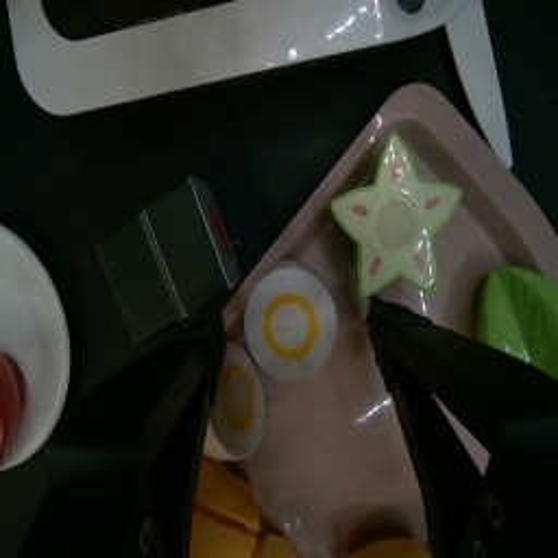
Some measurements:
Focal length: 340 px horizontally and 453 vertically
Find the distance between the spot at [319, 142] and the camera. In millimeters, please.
That's 165 mm.
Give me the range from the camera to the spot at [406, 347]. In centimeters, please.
It's about 11.2 cm away.
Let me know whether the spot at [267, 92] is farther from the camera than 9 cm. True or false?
true
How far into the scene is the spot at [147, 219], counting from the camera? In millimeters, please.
Estimated at 136 mm.
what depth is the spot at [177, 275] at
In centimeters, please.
Roughly 13.7 cm.
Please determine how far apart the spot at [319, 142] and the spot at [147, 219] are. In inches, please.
About 3.3 in.
